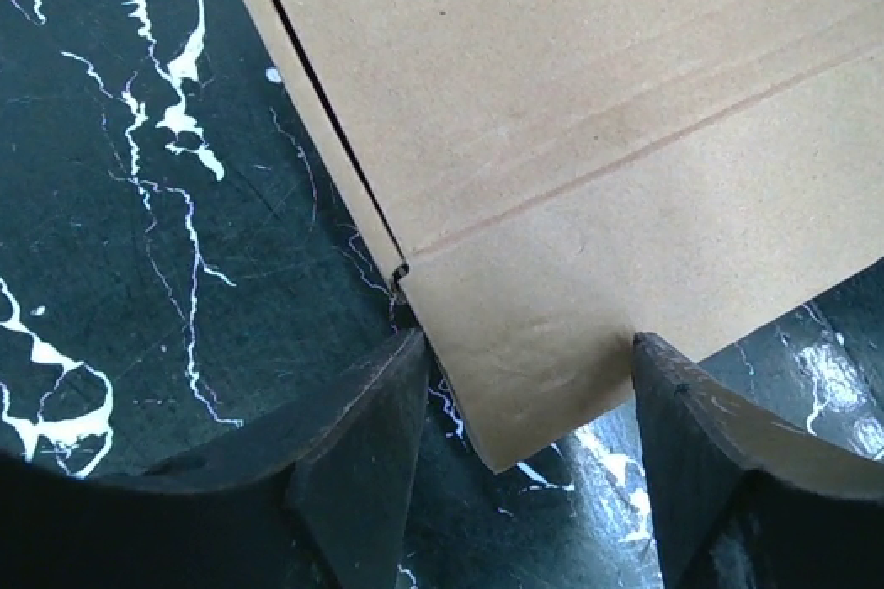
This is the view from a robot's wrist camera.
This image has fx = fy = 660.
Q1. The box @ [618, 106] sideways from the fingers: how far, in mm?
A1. right by 21 mm

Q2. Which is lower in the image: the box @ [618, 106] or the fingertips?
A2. the fingertips

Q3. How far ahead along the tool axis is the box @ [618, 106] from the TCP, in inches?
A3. about 1.8 in

